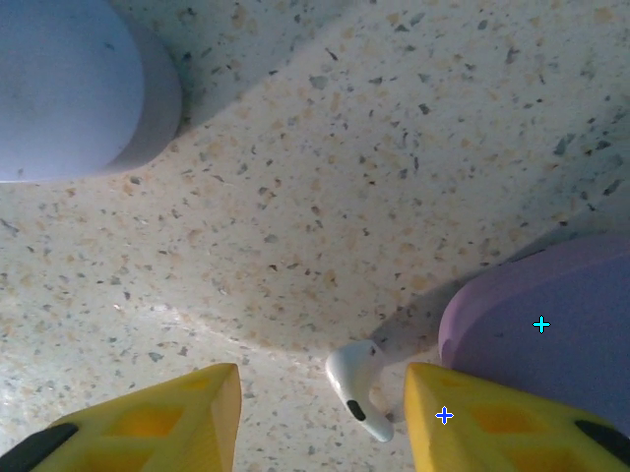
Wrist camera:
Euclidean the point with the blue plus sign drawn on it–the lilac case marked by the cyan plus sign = 0.03 m.
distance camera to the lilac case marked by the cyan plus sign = 0.08 m.
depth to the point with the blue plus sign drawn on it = 0.07 m.
